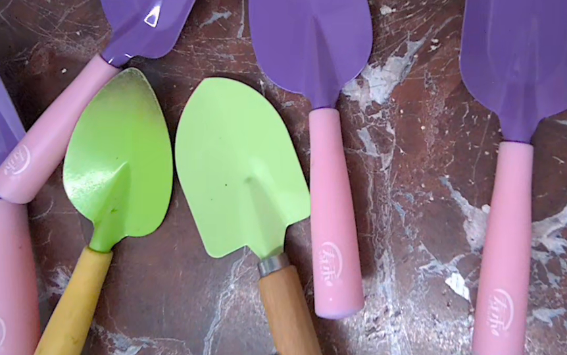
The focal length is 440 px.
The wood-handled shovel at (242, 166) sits 11 in from the camera.
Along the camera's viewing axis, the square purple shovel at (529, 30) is 8 in out.
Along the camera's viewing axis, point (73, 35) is 13 in out.
